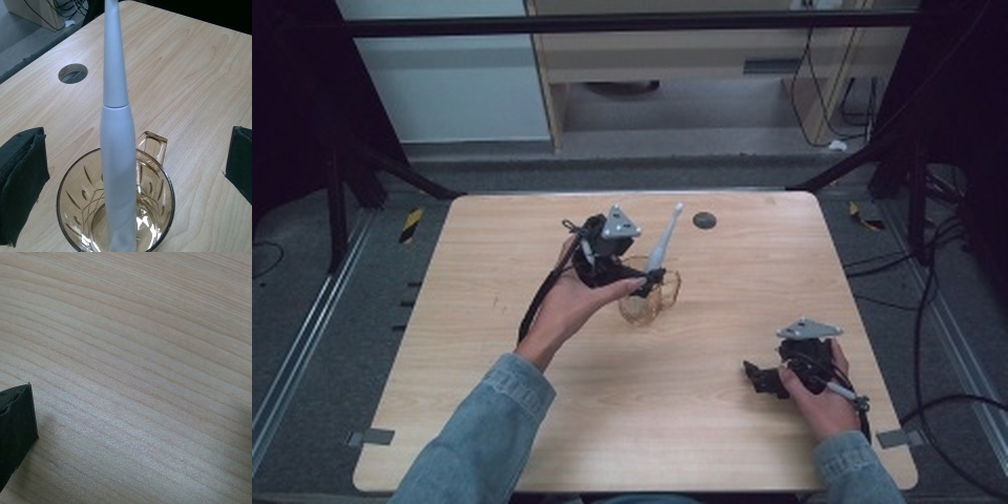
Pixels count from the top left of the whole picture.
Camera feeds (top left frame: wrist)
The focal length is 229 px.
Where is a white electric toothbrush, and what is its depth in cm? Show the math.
Position in the image: (117, 142)
Edges: (101, 127), (133, 125)
Size in pixels = √((133 − 101)² + (127 − 125)²) = 32 px
Real size ≈ 2.0 cm
Depth = focal length × real size / size in pixels = 229 × 2.0 / 32 = 14.3 cm
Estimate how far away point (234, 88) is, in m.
0.325
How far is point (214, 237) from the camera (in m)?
0.216
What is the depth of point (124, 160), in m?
0.146
